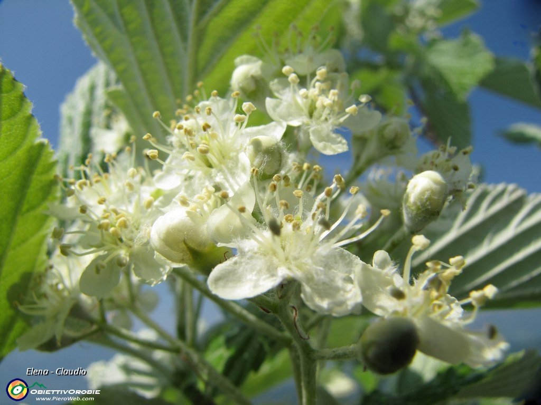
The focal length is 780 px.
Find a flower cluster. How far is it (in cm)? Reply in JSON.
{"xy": [269, 217], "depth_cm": 7.3}
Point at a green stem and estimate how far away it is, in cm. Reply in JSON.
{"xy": [232, 307], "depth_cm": 8.1}
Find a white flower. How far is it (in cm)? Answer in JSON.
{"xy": [295, 250], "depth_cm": 7.2}
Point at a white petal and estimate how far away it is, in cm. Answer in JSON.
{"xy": [244, 276], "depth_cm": 6.8}
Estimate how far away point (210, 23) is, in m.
0.092
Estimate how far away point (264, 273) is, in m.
0.069
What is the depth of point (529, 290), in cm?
9.7
